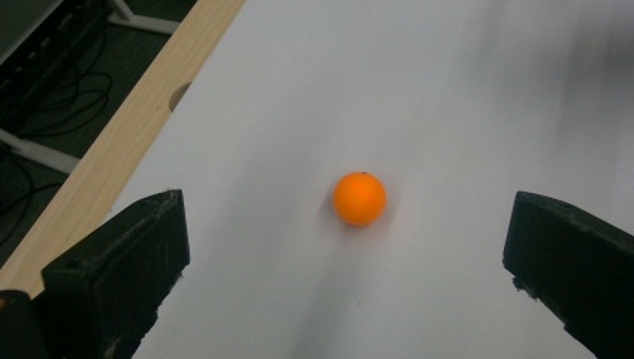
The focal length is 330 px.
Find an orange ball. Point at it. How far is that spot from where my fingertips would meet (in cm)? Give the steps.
Where the fingertips would meet: at (344, 201), depth ≈ 11.4 cm
Orange ball: at (359, 196), depth ≈ 23.6 cm
Forward = object depth − fingertip depth = 23.6 − 11.4 = 12.2 cm
Right of the fingertips ≈ 2.1 cm
Down from the fingertips ≈ 0.5 cm
Distance = √(forward² + right² + down²) = √(12.2² + 2.1² + 0.5²) = 12.4 cm
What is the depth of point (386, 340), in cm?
22.7
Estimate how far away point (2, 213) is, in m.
1.22
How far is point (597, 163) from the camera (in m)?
0.25
